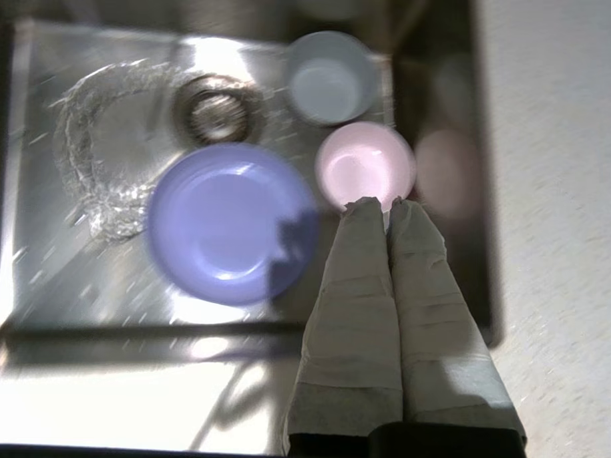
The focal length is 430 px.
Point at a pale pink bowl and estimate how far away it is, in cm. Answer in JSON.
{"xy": [364, 157], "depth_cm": 57.1}
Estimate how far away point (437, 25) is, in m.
0.478
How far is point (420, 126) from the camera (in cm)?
52.6
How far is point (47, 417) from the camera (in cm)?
27.7
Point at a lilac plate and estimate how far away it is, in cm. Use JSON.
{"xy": [231, 215], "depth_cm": 53.5}
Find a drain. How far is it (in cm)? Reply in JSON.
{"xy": [216, 104], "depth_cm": 55.7}
